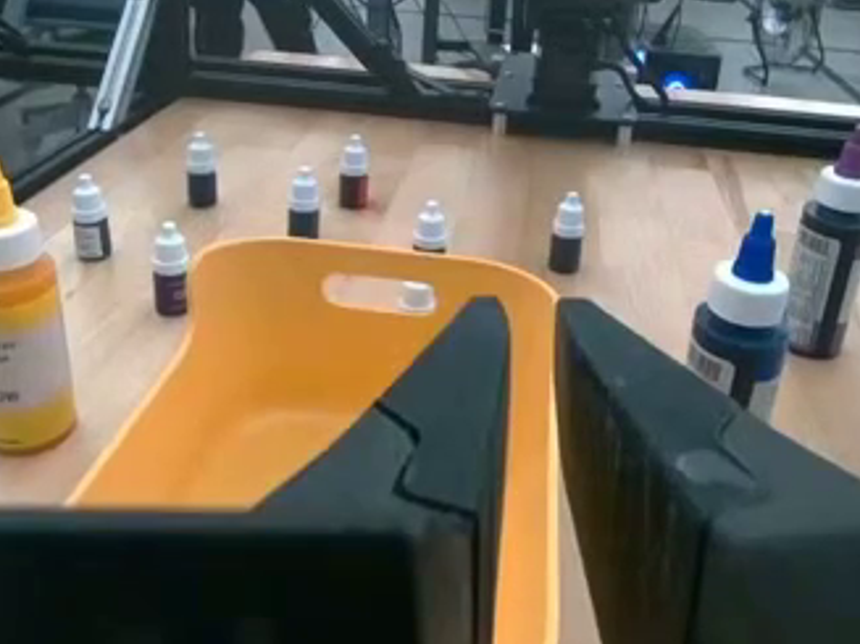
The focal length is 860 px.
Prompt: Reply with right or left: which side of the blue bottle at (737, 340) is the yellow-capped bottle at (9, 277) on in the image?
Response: left

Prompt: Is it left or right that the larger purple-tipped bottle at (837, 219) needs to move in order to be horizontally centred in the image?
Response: left

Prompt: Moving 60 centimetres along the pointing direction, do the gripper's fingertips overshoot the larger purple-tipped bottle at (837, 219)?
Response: yes

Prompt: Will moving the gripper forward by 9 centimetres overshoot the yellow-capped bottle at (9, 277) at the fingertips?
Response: no

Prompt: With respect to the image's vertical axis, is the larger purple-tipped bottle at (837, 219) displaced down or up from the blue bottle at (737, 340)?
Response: up

